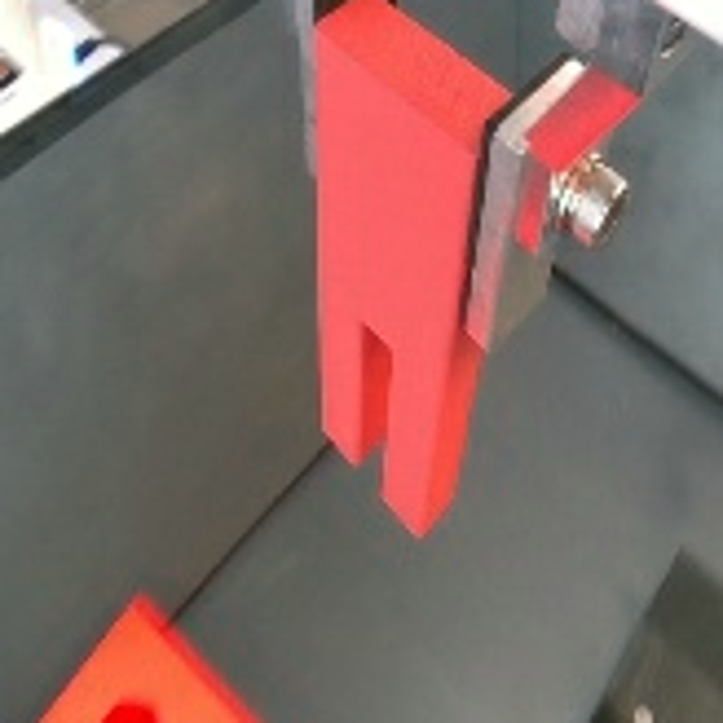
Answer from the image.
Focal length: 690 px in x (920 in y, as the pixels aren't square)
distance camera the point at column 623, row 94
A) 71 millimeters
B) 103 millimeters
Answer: B)
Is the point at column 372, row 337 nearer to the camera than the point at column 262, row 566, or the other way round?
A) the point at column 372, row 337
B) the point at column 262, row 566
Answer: A)
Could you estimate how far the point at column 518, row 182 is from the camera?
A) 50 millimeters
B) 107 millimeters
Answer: B)
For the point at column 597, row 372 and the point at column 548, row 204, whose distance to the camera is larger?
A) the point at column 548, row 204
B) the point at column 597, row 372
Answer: B)
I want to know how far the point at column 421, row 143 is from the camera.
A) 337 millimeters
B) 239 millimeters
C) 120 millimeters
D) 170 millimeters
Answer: C)
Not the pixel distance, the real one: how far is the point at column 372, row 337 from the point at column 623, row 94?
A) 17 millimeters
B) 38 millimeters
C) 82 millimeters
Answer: C)
